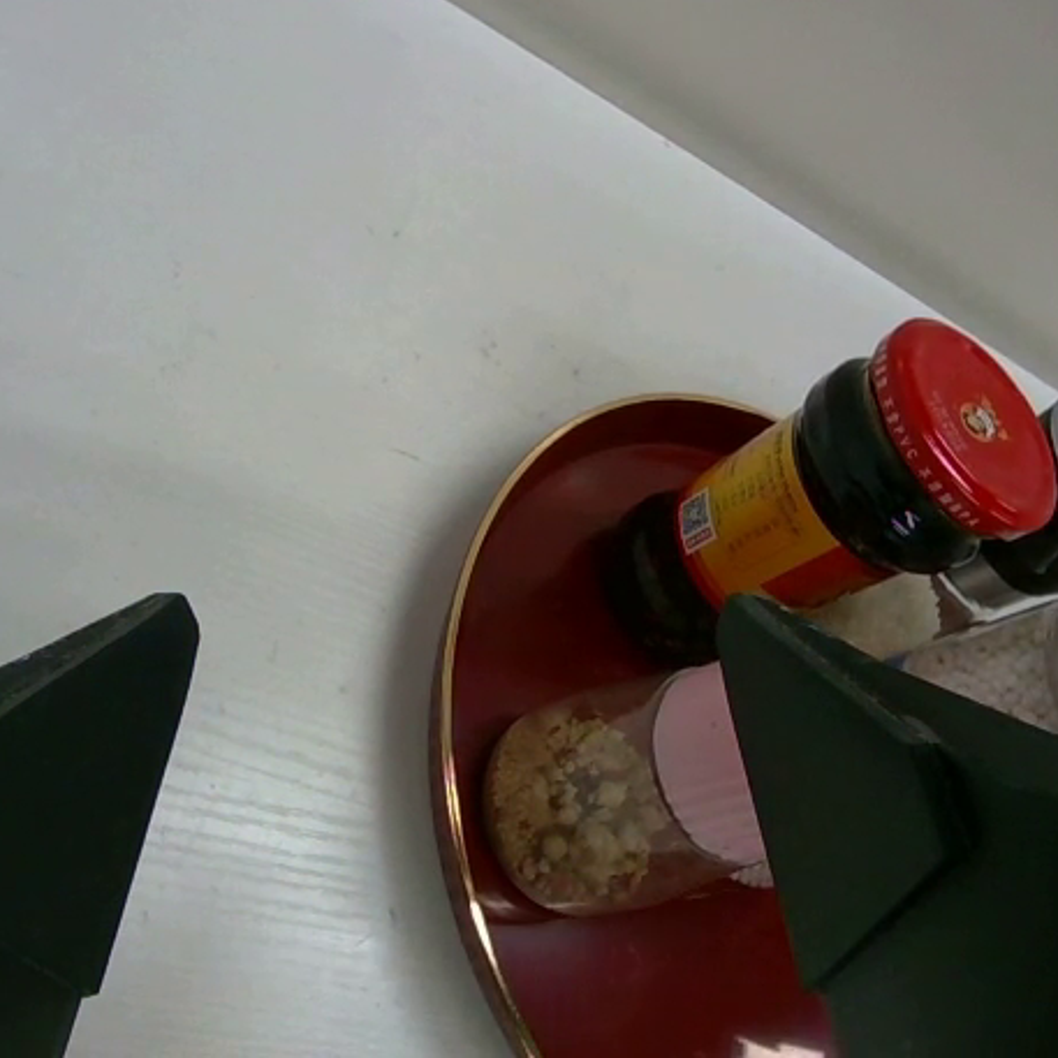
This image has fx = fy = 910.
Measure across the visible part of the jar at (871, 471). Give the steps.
Real span ≈ 14.2 cm
Edge pixels: (608, 593), (1024, 401)
Span in pixels = √((1024 - 608)² + (593 - 401)²) = 458 px
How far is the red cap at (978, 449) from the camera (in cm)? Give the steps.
Real span ≈ 6.4 cm
Edge pixels: (894, 330), (1036, 530)
Span in pixels = √((1036 - 894)² + (530 - 330)²) = 245 px
Depth = focal length × real span / span in pixels = 910 × 6.4 / 245 = 23.8 cm
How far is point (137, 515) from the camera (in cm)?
25.9
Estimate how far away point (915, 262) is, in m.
0.592
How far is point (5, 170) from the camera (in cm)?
28.5
